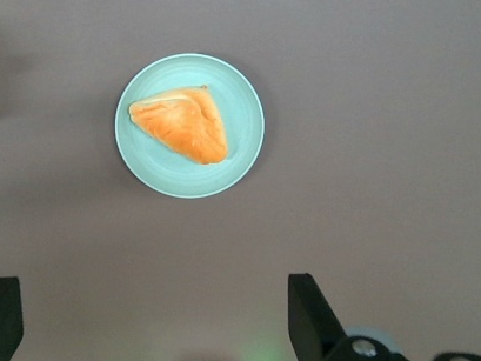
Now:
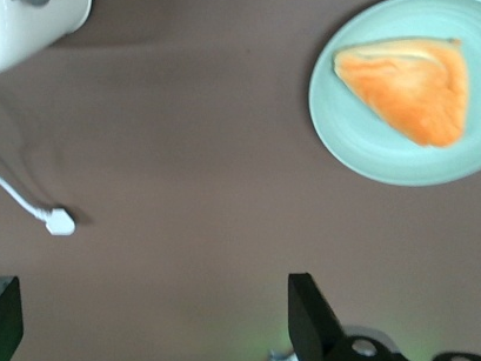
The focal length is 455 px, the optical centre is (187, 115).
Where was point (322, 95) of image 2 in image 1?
[129, 140]
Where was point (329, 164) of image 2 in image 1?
[148, 194]
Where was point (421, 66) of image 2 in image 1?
[180, 103]
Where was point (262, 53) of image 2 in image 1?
[80, 115]
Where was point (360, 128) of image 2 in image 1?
[161, 160]
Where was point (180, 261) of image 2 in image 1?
[49, 313]
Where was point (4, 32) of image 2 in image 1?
out of view
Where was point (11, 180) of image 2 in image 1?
out of view
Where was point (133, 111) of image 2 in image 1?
out of view
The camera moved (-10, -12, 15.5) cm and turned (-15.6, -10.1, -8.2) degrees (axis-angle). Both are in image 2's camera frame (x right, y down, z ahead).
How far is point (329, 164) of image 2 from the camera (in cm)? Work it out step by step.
Match in image 1: (148, 194)
Lens distortion: small
Corrected for the turn = (148, 194) rotated by (15.6, 10.1, 8.2) degrees = (227, 69)
Shift in x = 227 - 329 = -102 px
Pixels from centre = 227 - 187 = 40 px
Depth = (focal length * move right - pixels from centre * move ahead) / shift = (455 * (-10) - 40 * 15.5) / (-102) = (-4550 - 620) / (-102) = -5170 / (-102) = 50.7 cm
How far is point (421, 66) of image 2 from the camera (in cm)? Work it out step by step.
Match in image 1: (180, 103)
Lens distortion: small
Corrected for the turn = (180, 103) rotated by (15.6, 10.1, 8.2) degrees = (274, -21)
Shift in x = 274 - 421 = -147 px
Pixels from centre = 274 - 187 = 87 px
Depth = (focal length * move right - pixels from centre * move ahead) / shift = (455 * (-10) - 87 * 15.5) / (-147) = (-4550 - 1348.5) / (-147) = -5898.5 / (-147) = 40.1 cm
